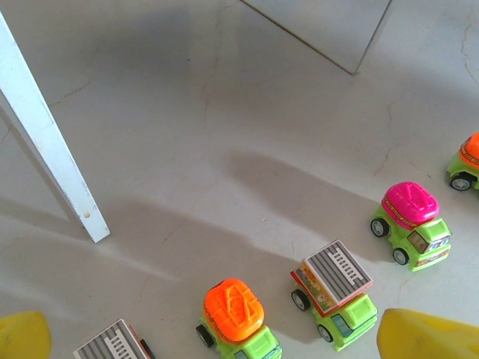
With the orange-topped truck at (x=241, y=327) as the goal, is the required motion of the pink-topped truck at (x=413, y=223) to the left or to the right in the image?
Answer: Left
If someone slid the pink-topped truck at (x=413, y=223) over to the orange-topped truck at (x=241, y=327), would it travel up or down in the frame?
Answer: Down
